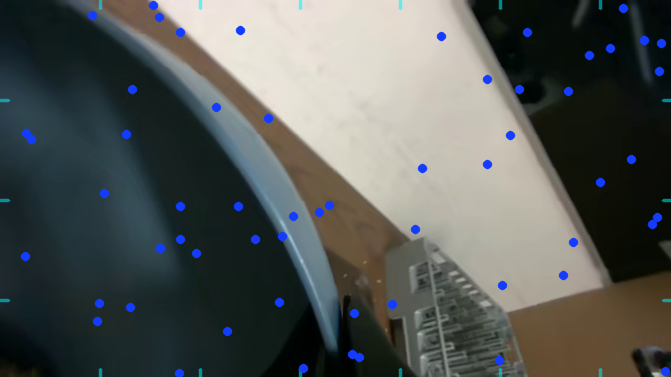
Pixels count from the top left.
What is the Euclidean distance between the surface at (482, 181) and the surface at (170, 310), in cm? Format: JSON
{"result_cm": 75}

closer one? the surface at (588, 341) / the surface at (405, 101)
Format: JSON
{"result": "surface at (405, 101)"}

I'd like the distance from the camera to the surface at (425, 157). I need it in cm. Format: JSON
{"result_cm": 73}

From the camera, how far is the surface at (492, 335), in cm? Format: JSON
{"result_cm": 94}

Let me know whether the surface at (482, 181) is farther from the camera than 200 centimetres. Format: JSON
{"result": false}

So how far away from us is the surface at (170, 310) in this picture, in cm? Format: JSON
{"result_cm": 13}

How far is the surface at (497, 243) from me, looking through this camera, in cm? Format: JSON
{"result_cm": 92}

